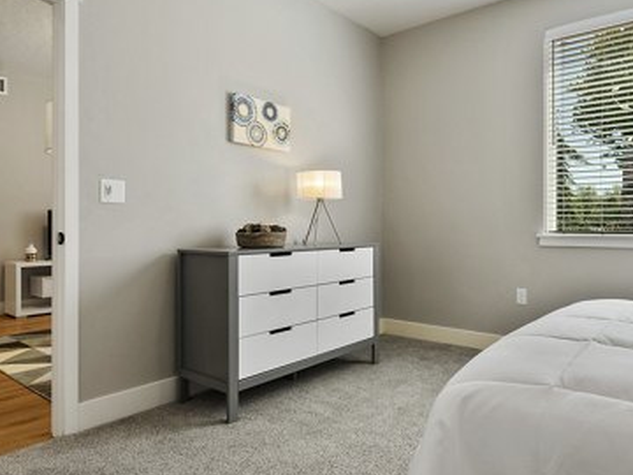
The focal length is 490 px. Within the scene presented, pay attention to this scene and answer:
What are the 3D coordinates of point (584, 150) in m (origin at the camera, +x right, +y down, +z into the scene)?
(1.81, -0.59, 3.11)

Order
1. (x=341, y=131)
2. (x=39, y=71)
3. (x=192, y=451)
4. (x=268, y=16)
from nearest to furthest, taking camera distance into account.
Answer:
(x=192, y=451)
(x=268, y=16)
(x=341, y=131)
(x=39, y=71)

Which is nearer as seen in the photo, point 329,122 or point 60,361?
point 60,361

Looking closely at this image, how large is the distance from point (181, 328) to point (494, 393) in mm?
2039

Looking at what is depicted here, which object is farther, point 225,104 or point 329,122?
point 329,122

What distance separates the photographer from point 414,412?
249 centimetres

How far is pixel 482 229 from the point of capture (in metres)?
3.59

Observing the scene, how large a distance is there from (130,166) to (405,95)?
2.39m

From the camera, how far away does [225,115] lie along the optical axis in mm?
3023

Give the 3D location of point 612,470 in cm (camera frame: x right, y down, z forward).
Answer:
(54, 42, 86)

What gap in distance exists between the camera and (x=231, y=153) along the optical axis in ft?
10.1

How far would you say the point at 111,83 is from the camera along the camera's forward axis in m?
2.49

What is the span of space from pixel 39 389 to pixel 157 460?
1.36m

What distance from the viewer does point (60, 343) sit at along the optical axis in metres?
2.38

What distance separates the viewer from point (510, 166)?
342cm

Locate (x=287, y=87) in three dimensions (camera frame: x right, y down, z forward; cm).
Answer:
(-19, -106, 342)

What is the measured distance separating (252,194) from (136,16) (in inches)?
46.9

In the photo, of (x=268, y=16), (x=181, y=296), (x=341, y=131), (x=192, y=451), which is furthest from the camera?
(x=341, y=131)

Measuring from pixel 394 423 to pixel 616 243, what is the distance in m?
1.84

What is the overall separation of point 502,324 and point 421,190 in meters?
1.23

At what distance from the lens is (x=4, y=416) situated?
2.66 m

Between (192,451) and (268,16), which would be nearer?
(192,451)

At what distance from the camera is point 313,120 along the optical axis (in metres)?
3.62
